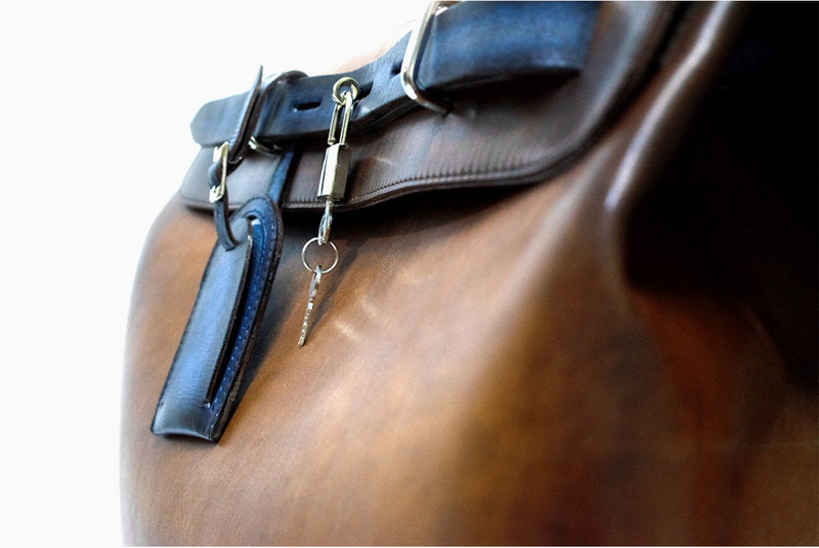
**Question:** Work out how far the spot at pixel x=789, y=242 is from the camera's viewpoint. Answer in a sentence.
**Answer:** The range from the camera to the spot at pixel x=789, y=242 is 39.5cm.

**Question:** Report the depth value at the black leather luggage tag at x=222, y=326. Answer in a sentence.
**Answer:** The camera sees the black leather luggage tag at x=222, y=326 at a depth of 50.3cm.

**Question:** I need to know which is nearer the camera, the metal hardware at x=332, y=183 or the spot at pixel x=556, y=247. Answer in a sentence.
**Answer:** Of the metal hardware at x=332, y=183 and the spot at pixel x=556, y=247, nearest the camera position is the spot at pixel x=556, y=247.

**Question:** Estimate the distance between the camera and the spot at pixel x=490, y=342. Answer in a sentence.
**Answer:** The spot at pixel x=490, y=342 appears at a camera distance of 38.7cm.

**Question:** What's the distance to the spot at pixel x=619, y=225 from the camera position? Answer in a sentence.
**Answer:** From the lens, the spot at pixel x=619, y=225 is about 37.3cm away.

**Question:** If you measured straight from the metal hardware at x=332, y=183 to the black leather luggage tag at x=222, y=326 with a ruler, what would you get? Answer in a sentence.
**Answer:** The real-world distance between the metal hardware at x=332, y=183 and the black leather luggage tag at x=222, y=326 is approximately 7.5cm.

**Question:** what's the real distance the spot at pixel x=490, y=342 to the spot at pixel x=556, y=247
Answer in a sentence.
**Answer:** The real-world distance between the spot at pixel x=490, y=342 and the spot at pixel x=556, y=247 is approximately 3.6cm.

